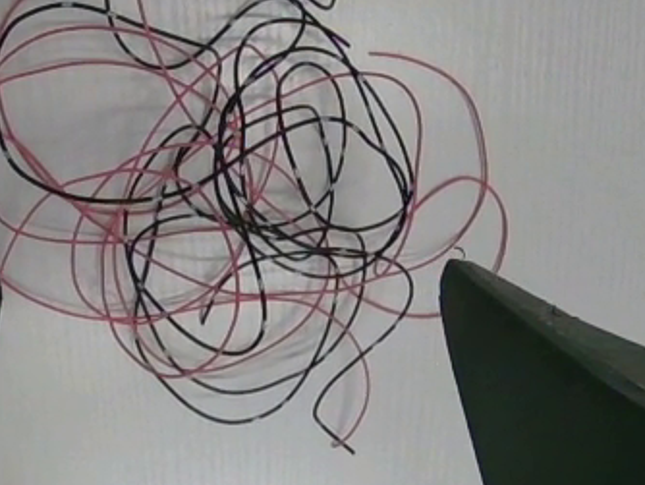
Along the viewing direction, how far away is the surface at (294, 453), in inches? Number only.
13.3
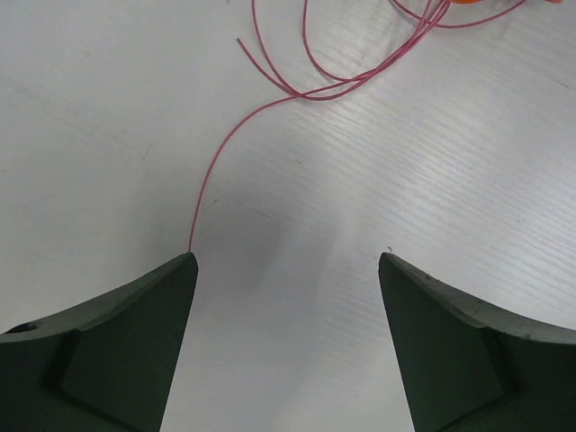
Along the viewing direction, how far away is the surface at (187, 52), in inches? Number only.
6.8
